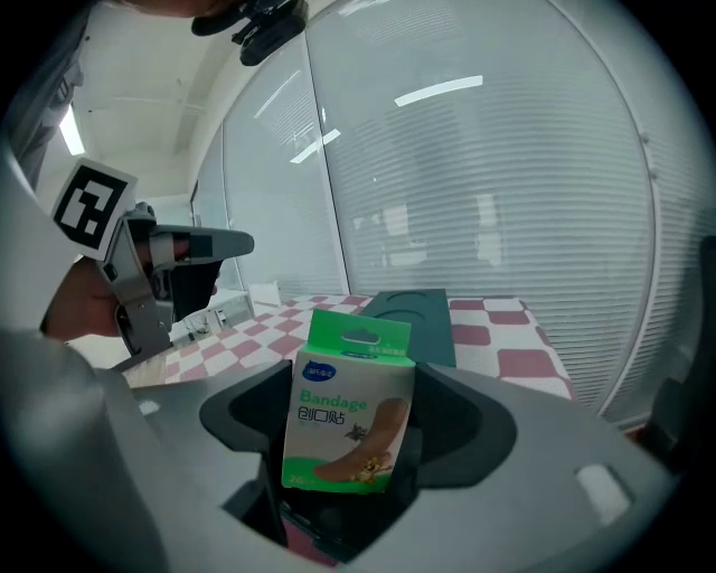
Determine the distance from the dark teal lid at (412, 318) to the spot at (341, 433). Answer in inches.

Looks like 8.2 in.

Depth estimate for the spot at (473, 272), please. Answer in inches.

16.3 in, roughly.

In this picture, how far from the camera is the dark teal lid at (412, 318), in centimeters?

The camera is 25.5 cm from the dark teal lid at (412, 318).

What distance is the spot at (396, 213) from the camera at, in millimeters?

Depth: 479 mm.

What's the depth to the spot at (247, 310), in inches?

46.0 in or so.

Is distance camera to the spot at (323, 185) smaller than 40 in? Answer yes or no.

yes

